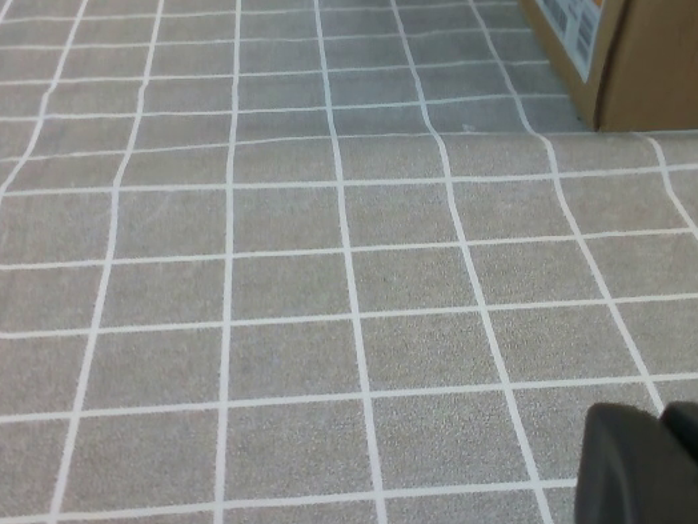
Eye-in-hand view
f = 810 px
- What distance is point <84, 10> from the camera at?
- About 52.1 cm
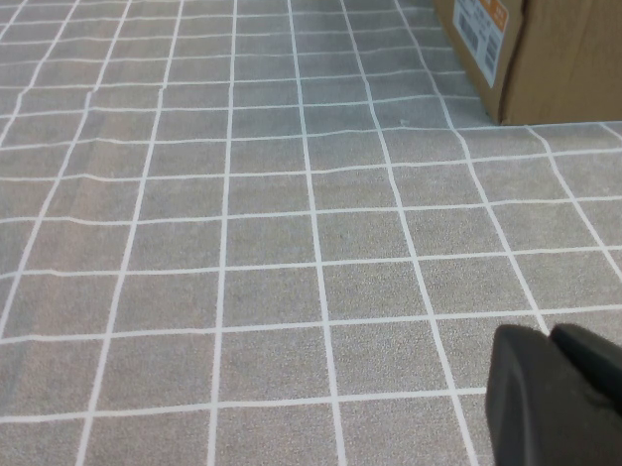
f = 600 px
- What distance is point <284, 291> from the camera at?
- About 29.2 cm
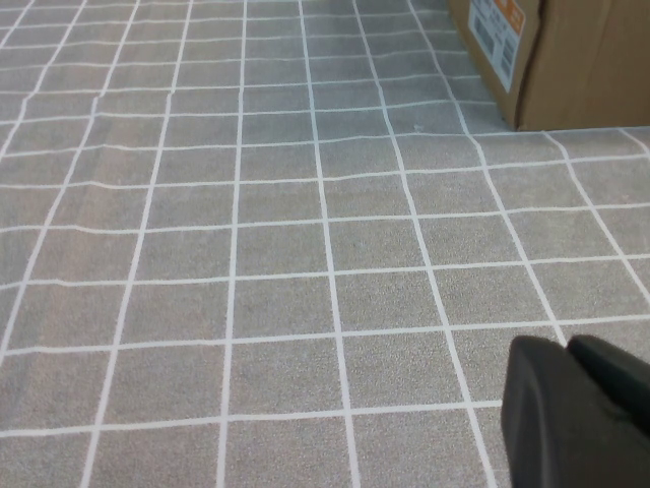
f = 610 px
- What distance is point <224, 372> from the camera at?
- About 26.4 cm
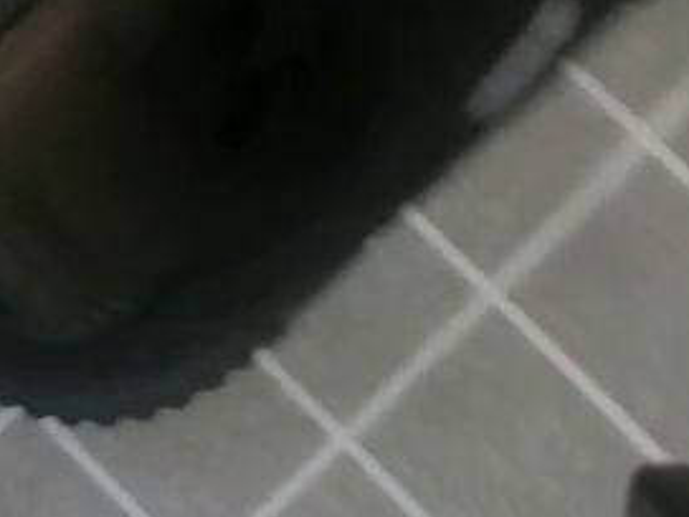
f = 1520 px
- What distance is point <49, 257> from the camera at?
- About 25.7 cm
